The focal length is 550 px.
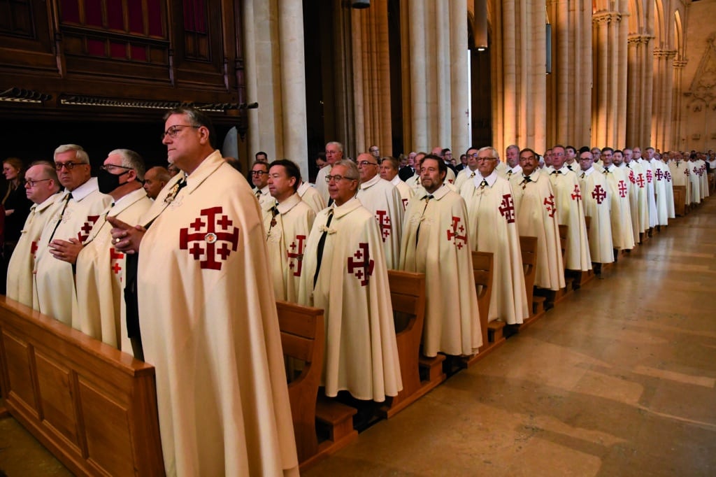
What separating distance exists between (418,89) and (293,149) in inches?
188

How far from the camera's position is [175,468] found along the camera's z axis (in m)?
2.56

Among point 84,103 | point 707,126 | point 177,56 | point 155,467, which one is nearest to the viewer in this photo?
point 155,467

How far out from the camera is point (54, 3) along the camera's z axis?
632 centimetres

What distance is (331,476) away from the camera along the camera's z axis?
3.50 meters

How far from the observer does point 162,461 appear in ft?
8.60

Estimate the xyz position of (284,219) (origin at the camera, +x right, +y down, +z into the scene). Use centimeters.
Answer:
(-66, -17, 491)

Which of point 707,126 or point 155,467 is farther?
point 707,126

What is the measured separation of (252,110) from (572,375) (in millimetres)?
5909

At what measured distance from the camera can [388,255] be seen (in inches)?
248

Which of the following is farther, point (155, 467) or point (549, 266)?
point (549, 266)

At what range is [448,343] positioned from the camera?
5.03 meters

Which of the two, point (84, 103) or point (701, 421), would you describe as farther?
point (84, 103)

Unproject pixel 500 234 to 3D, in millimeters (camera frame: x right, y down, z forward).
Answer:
(1618, -44, 6199)

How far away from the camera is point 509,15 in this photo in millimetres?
16500

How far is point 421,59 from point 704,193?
16.5 metres

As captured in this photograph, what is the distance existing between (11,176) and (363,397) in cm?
437

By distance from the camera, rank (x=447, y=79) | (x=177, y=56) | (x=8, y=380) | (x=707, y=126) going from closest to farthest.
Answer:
1. (x=8, y=380)
2. (x=177, y=56)
3. (x=447, y=79)
4. (x=707, y=126)

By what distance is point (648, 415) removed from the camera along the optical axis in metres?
4.21

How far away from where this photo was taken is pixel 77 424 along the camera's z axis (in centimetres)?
318

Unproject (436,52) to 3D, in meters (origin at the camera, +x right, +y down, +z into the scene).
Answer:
(1.81, -4.28, 12.59)

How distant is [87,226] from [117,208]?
0.62 meters

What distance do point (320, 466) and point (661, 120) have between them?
36.4 meters
